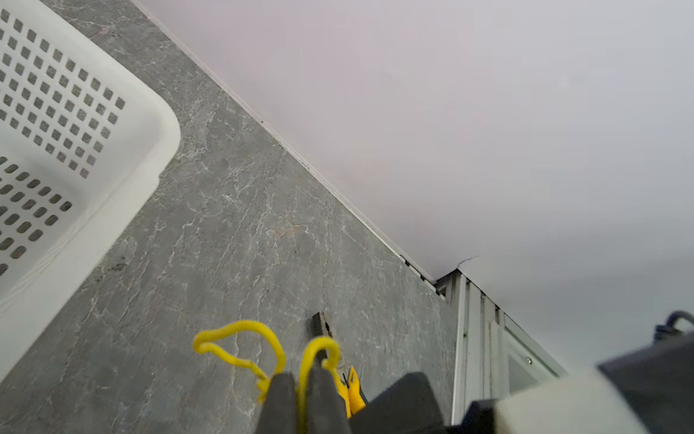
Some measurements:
Query: the depth at the spot at pixel 568,266, in centimeters? Answer in a sentence.
Result: Its depth is about 58.9 centimeters.
Query: Which has the larger depth value, the spot at pixel 367,235 or the spot at pixel 256,167? Tell me briefly.
Result: Probably the spot at pixel 367,235.
Query: Assess if the spot at pixel 234,347 is at a larger distance from the camera than the spot at pixel 123,51. Return a boolean.
Result: False
Query: Tell me which of the spot at pixel 389,157 and the spot at pixel 32,404 sits nearer to the lens. Answer in a sentence.
Result: The closer one is the spot at pixel 32,404.
Query: Please give distance of the spot at pixel 256,167 from the spot at pixel 32,404. (Unit: centimeters) Answer in a sentence.
Result: The distance is about 29.1 centimeters.
